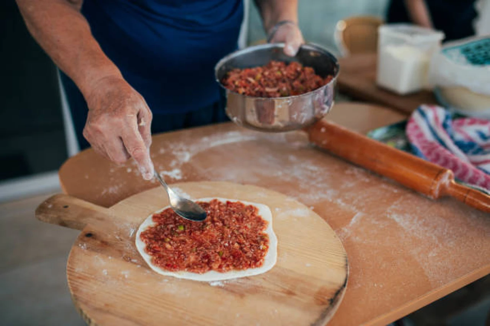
Input: Range to the round wooden board seen at (208,303)?
Output: Approximately 69.9 cm
Input: Of the plastic storage container seen at (405,56) and point (384,209), which has the smaller depth?
Output: Point (384,209)
Input: Estimate the distance between the camera and the flatbread dough round seen at (214,273).
Output: Approximately 74.2 cm
Input: How far is point (218,33) from where the picture was taken?
Output: Approximately 107.8 cm
Input: depth of point (54,266)
Output: Approximately 145.6 cm
